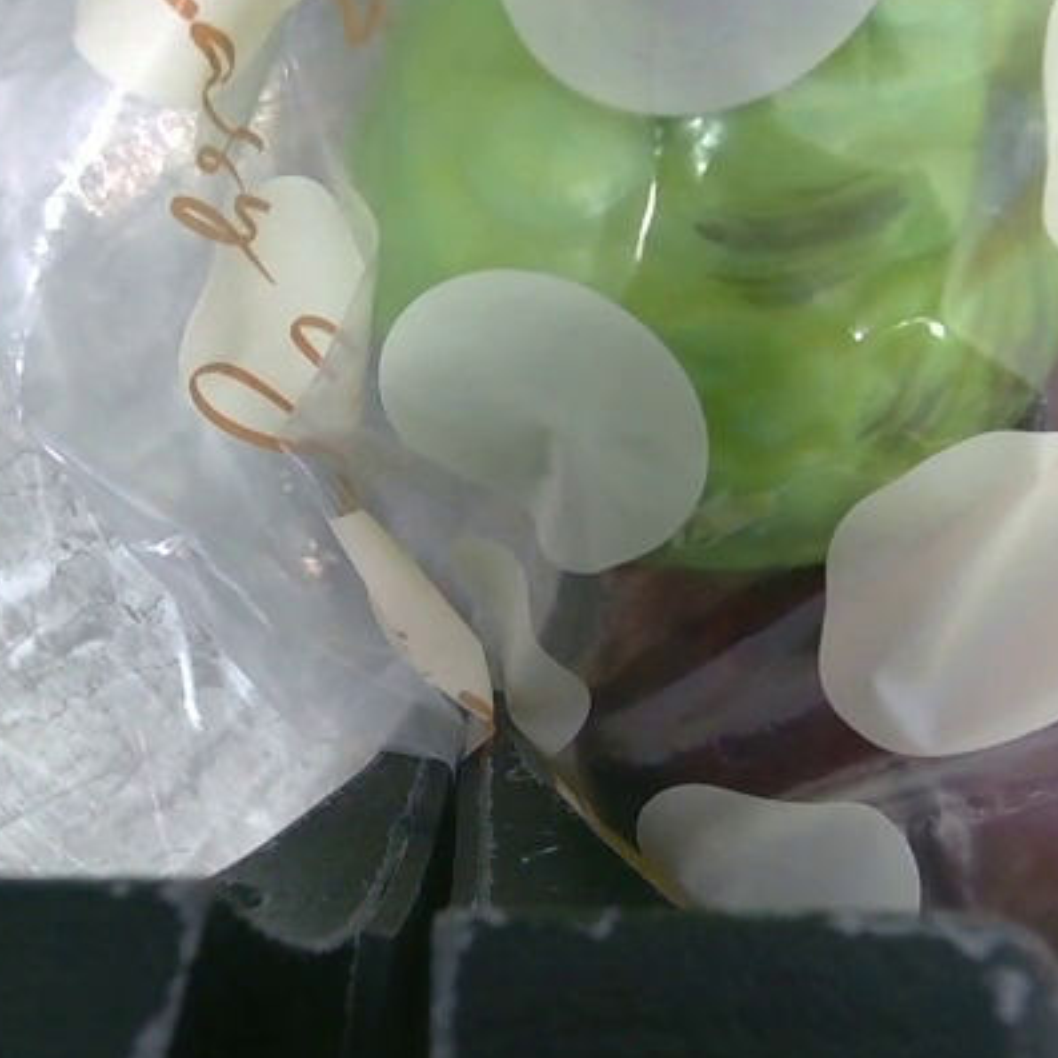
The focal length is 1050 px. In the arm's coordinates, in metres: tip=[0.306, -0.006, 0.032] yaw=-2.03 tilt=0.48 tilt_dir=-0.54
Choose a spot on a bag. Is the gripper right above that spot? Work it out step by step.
Bag: pixel (795, 369)
Where the gripper would land: (470, 639)
Offset right in the picture ≈ 0.040 m
Offset up in the picture ≈ 0.050 m
Picture right, in the arm's axes = (cos(yaw), sin(yaw)) = (cos(-2.03), sin(-2.03)) = (-0.443, -0.896)
Picture up, in the arm's axes = (-sin(yaw), cos(yaw)) = (0.896, -0.443)
Move = offset right · picture right + offset up · picture up = 0.040 · (-0.443, -0.896) + 0.050 · (0.896, -0.443) = (0.027, -0.058) m
Target = tip + move = (0.306, -0.006) + (0.027, -0.058) = (0.333, -0.064) m
Distance to move = √(0.027² + (-0.058)²) = 0.064 m
Lined up (within 0.02 m)? 0.064 ≥ 0.02, so no
